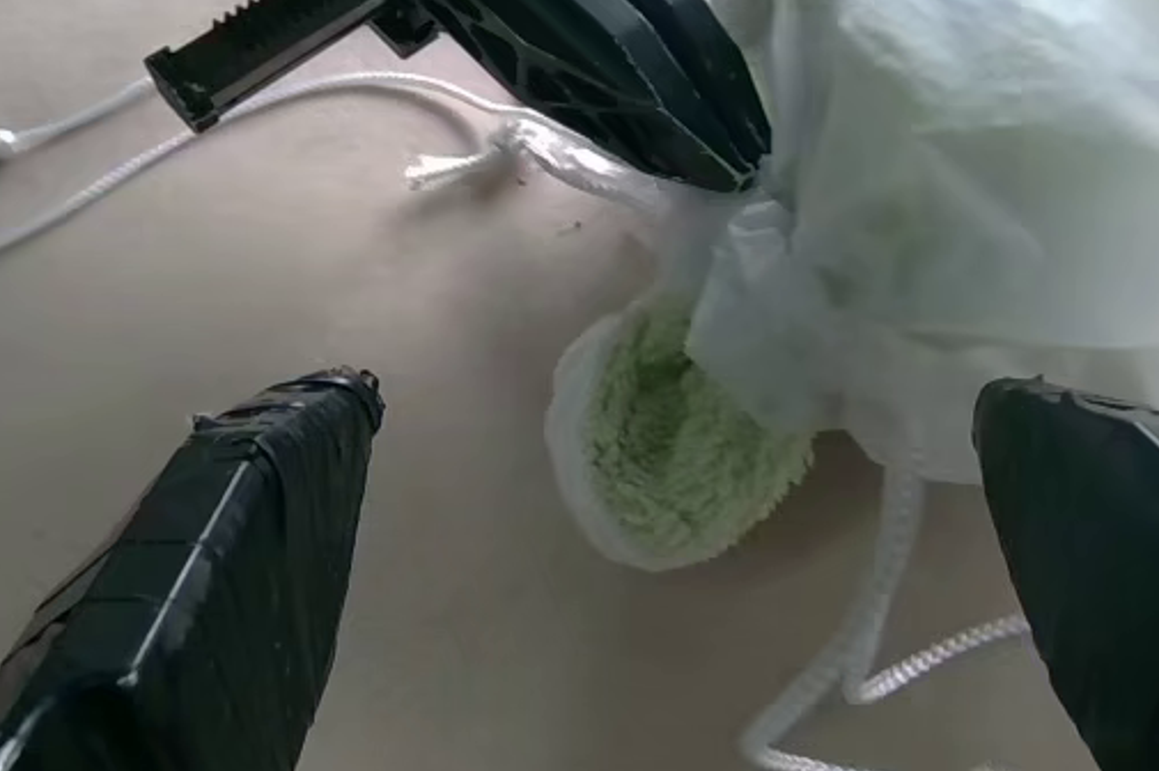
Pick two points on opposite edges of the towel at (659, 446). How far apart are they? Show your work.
Real size ≈ 4.0 cm
Opposite edges: (568, 346), (742, 536)
Size in the image = √((742 − 568)² + (536 − 346)²) = 258 px
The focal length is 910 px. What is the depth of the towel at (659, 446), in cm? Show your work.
Distance = focal length × real size ÷ size in the image = 910 × 4.0 ÷ 258 = 14.1 cm
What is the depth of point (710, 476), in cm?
13.6
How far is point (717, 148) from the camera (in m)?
0.140
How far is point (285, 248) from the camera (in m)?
0.224
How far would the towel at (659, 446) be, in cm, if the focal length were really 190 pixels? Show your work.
Distance = focal length × real size ÷ size in the image = 190 × 4.0 ÷ 258 = 2.9 cm
